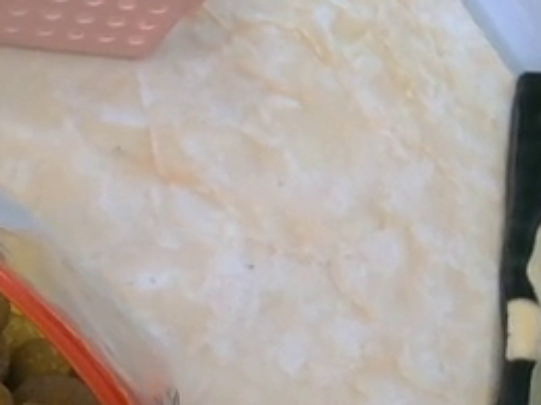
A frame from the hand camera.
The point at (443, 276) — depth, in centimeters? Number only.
47.4
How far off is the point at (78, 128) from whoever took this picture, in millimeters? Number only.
396
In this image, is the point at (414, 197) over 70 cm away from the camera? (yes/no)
no
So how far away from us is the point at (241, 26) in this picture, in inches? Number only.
18.2
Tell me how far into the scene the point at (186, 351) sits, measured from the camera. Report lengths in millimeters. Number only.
385
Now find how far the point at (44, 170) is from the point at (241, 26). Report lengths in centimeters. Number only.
14.5
